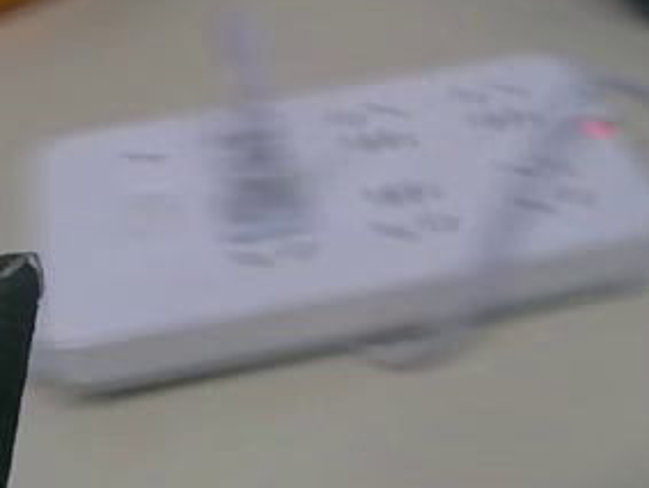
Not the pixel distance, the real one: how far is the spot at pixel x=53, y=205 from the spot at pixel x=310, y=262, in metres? 0.082 metres
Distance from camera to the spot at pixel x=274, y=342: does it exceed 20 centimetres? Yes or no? yes
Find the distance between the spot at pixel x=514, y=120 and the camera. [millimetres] 284 millimetres
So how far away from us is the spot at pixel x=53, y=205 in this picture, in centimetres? 27.1 centimetres
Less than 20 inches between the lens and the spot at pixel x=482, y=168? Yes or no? yes
